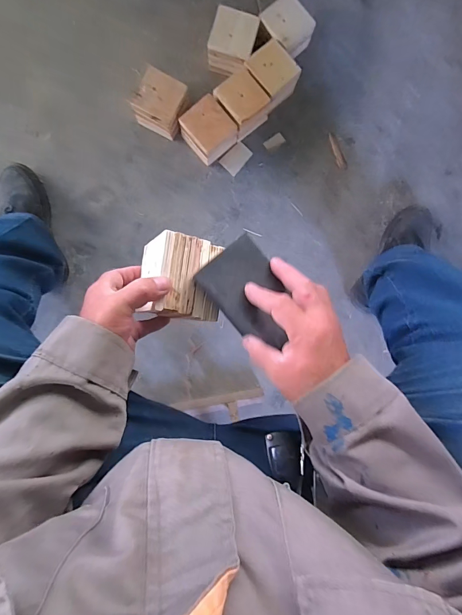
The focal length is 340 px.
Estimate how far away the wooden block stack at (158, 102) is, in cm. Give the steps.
Edges: (173, 77), (147, 128)
Real size ≈ 12.5 cm
Apparent size = √((173 - 147)² + (128 - 77)²) = 57 px
Distance from the camera = focal length · real size / apparent size = 340 · 12.5 / 57 = 74.6 cm
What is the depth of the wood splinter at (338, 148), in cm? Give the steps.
Edges: (330, 133), (343, 169)
Real size ≈ 9.0 cm
Apparent size = √((343 - 330)² + (169 - 133)²) = 38 px
Distance from the camera = focal length · real size / apparent size = 340 · 9.0 / 38 = 80.5 cm
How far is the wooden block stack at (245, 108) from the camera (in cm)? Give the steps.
Edges: (225, 79), (260, 125)
Real size ≈ 12.5 cm
Apparent size = √((260 - 225)² + (125 - 79)²) = 58 px
Distance from the camera = focal length · real size / apparent size = 340 · 12.5 / 58 = 73.3 cm
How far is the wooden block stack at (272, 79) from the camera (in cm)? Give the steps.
Edges: (253, 53), (288, 96)
Real size ≈ 12.3 cm
Apparent size = √((288 - 253)² + (96 - 53)²) = 55 px
Distance from the camera = focal length · real size / apparent size = 340 · 12.3 / 55 = 76.0 cm
